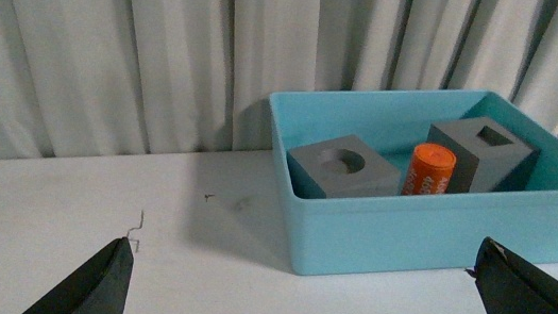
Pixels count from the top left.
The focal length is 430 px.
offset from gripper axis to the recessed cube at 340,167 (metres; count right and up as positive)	(0.085, -0.181)
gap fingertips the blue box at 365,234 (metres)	0.316
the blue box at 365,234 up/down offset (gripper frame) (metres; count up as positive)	-0.196
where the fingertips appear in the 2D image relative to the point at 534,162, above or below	below
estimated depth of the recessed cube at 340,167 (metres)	0.472
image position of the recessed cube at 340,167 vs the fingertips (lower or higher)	higher
